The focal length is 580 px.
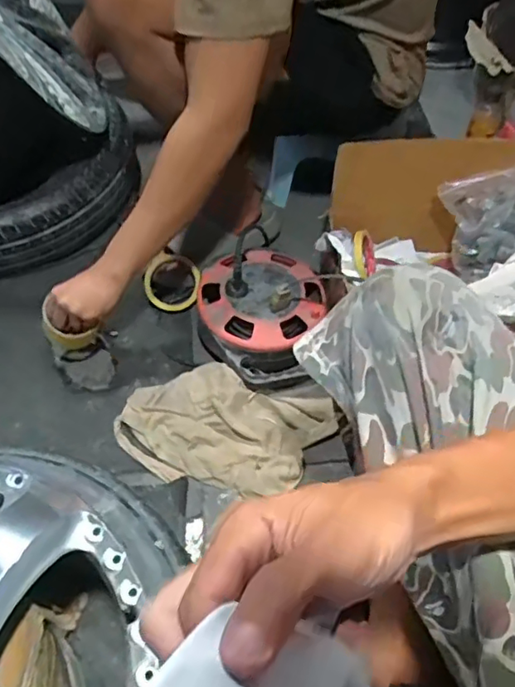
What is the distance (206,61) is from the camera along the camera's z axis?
26.45 inches

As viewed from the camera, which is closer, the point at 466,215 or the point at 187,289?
the point at 466,215

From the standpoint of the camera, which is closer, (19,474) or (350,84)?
(19,474)

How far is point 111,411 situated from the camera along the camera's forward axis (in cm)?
88.4

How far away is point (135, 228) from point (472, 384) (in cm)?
53.1

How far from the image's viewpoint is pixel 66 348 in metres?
0.946

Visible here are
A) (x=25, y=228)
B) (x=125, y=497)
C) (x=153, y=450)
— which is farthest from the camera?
(x=25, y=228)

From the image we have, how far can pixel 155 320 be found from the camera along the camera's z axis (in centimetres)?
99.5

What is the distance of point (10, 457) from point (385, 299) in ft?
1.530

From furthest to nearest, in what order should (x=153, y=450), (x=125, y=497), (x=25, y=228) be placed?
1. (x=25, y=228)
2. (x=153, y=450)
3. (x=125, y=497)

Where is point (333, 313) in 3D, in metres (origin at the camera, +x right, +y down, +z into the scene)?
(0.072, -0.028, 0.541)

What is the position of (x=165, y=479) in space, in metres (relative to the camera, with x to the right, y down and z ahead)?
(-0.131, 0.194, 0.822)

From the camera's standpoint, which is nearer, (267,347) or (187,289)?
(267,347)

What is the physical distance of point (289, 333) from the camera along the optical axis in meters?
0.889

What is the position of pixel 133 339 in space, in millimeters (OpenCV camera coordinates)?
(-209, -6, 972)

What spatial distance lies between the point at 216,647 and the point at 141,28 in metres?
0.697

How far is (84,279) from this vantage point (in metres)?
0.815

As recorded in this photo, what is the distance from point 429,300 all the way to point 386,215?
1.991ft

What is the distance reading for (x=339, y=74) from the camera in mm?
826

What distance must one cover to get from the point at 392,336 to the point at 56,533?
0.343 metres

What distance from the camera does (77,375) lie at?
36.46 inches

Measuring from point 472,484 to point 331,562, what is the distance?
114 millimetres

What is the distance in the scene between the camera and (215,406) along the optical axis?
2.731 ft
